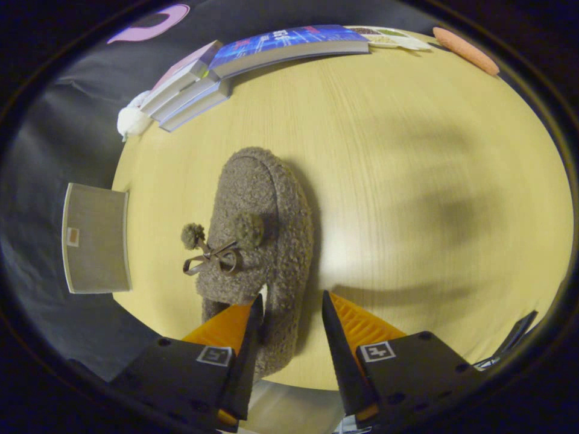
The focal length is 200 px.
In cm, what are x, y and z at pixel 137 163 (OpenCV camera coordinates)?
(-40.2, -16.9, 39.0)

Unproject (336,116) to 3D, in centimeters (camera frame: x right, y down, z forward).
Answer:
(5.2, -13.0, 19.2)

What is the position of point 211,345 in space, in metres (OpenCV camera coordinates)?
(-0.038, 0.070, 0.071)

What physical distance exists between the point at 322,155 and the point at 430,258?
0.506ft

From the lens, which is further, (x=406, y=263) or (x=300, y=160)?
(x=300, y=160)

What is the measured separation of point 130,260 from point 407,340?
0.487 meters

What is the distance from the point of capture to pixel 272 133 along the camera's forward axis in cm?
21.9

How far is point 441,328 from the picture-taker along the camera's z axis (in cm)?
12.0

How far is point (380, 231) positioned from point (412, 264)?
0.153 ft

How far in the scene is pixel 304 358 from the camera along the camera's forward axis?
164 millimetres

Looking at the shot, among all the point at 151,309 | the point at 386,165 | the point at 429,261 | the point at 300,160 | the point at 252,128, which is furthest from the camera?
the point at 151,309

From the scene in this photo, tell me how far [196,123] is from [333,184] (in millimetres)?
283

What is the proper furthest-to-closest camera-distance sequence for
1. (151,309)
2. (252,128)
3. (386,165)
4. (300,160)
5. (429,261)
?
1. (151,309)
2. (252,128)
3. (300,160)
4. (386,165)
5. (429,261)

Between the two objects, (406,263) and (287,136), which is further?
(287,136)

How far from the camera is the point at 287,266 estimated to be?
0.428 ft

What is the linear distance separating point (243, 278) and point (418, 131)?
0.225m

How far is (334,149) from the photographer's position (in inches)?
7.37

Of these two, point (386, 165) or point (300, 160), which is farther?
point (300, 160)

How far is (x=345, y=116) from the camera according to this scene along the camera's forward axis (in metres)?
0.188

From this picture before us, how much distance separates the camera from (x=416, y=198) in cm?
15.2

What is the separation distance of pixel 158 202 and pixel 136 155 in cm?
29.8

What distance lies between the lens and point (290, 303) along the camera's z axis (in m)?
0.126

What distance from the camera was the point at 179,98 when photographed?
253 mm
